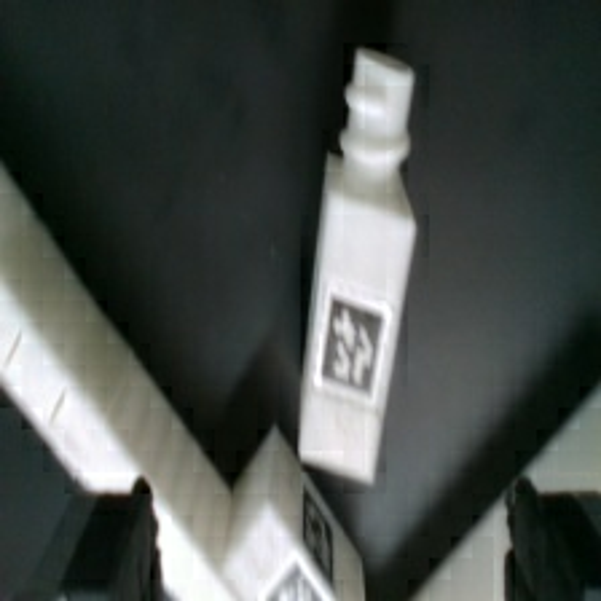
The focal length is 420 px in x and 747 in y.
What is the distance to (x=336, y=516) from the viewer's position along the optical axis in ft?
0.697

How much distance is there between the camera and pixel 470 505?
0.209 m

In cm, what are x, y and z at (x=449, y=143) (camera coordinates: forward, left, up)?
(16.9, -5.8, 3.4)

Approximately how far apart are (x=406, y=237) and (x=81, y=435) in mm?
132

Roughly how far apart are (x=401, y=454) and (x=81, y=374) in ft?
0.462

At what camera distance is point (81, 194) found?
0.178m

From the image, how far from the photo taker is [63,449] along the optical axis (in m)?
0.169

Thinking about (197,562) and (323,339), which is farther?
(197,562)

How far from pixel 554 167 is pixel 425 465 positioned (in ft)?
0.302

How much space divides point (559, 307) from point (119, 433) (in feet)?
0.614

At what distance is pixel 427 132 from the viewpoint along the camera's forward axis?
0.553ft

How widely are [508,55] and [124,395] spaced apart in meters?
0.172

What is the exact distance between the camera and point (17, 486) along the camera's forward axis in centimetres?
21.4

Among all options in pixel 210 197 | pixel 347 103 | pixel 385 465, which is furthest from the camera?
pixel 385 465

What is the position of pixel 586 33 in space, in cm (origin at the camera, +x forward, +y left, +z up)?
(15.8, -10.5, 5.5)

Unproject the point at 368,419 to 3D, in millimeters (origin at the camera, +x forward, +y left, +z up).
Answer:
(164, -25, -27)

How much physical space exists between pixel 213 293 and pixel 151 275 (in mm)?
27

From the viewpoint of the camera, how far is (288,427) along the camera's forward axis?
0.660ft

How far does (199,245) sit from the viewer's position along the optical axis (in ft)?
0.597

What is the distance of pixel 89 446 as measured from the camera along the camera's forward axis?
17.0 centimetres

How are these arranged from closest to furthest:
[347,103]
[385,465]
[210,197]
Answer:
[347,103]
[210,197]
[385,465]

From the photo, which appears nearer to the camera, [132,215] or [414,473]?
[132,215]
